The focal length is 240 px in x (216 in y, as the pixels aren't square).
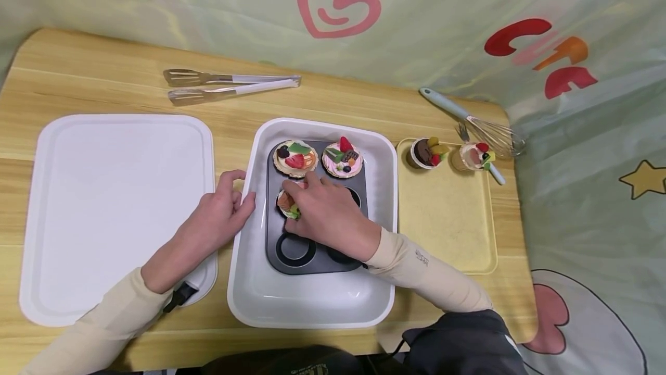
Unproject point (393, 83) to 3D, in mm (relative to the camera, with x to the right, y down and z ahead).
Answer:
(146, -259, 550)

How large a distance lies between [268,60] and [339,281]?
490 mm

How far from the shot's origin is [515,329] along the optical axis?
50.6 cm

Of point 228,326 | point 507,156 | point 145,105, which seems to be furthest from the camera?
point 507,156

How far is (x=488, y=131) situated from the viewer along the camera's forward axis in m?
0.58

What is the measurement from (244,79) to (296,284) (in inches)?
16.76

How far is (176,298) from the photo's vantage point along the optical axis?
338mm

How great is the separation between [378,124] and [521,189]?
0.37m

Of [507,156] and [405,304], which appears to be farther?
[507,156]

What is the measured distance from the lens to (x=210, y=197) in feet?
1.05

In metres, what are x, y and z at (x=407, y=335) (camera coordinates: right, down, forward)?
(0.107, 0.222, 0.329)

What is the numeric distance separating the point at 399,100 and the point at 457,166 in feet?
0.69

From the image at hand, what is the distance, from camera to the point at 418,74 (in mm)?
517

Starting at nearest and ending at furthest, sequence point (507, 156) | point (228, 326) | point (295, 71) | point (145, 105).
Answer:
point (228, 326), point (145, 105), point (295, 71), point (507, 156)

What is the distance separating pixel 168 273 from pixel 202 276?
0.11 m

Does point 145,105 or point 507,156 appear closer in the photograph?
point 145,105

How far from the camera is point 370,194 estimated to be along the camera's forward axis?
479mm

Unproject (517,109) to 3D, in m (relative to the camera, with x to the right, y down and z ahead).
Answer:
(0.456, -0.209, 0.588)

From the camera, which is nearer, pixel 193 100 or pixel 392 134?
pixel 193 100

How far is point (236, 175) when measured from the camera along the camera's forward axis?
0.35m

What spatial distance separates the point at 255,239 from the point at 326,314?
0.581 feet

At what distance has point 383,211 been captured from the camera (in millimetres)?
459

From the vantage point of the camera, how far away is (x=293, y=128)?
43.3cm
